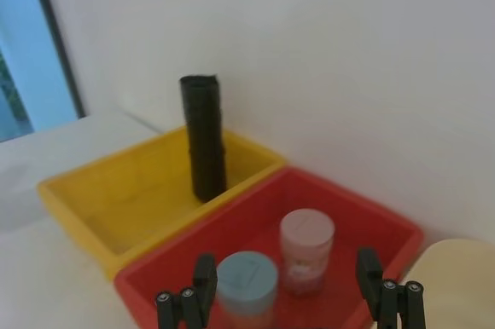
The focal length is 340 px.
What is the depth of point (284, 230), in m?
0.31
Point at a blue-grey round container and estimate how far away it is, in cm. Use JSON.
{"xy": [247, 274], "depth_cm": 26.4}
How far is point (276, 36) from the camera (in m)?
0.36
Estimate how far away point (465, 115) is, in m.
0.27
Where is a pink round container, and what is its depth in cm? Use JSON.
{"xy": [305, 227], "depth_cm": 31.0}
